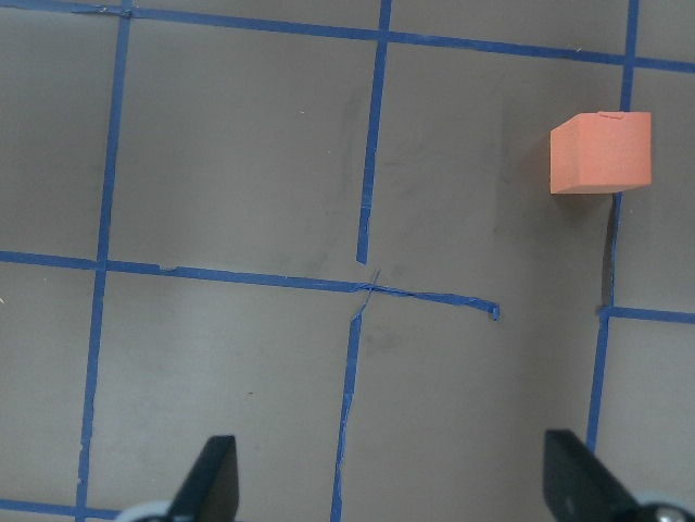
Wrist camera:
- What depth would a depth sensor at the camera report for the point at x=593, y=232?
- About 47.8 cm.
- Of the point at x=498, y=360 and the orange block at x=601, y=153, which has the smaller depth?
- The orange block at x=601, y=153.
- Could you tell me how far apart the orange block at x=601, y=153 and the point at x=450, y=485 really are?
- About 33.1 cm.
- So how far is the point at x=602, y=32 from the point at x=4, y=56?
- About 56.0 cm.
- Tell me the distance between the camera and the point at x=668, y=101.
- About 47.5 cm.
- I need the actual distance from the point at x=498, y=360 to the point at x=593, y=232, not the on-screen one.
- About 15.1 cm.
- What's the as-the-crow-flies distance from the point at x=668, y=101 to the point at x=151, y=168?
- About 49.2 cm.
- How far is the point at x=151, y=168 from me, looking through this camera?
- About 47.2 cm.
